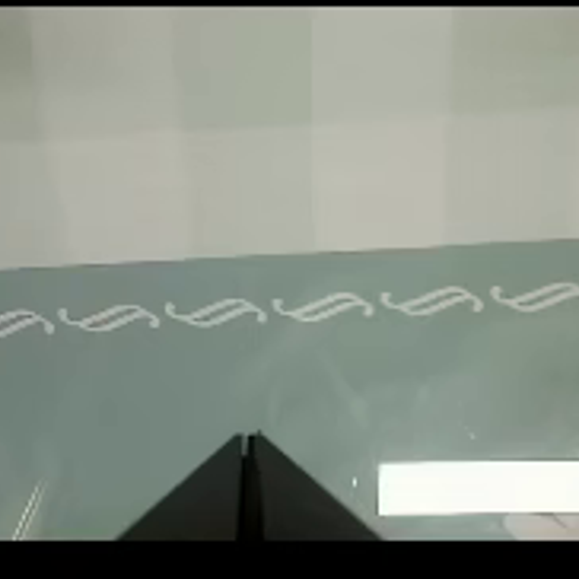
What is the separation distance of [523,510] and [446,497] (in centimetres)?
3.2

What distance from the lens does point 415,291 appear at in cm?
26.7

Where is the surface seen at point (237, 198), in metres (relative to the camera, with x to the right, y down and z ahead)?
(-0.018, -0.031, 0.248)

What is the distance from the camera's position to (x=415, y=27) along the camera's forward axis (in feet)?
0.771

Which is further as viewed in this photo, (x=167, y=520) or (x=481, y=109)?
(x=481, y=109)

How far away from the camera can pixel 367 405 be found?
0.282 meters

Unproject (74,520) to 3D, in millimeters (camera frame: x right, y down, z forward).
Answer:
(-88, 95, 292)

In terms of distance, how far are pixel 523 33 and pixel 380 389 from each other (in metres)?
0.132

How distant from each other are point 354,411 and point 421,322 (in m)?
0.044

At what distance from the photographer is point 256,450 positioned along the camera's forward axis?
0.595 ft

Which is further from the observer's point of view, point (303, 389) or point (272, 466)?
point (303, 389)

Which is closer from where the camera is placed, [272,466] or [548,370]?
[272,466]

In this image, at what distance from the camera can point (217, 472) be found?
16.4 centimetres

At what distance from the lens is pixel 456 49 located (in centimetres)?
23.8

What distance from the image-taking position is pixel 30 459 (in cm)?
28.2

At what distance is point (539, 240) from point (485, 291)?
0.99 inches

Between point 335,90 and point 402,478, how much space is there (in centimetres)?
15.4

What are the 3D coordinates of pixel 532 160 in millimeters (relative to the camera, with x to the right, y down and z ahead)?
(81, -43, 253)

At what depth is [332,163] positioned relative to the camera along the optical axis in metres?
0.246

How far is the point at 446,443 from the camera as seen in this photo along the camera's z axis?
29.0cm

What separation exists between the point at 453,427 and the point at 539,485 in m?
0.045
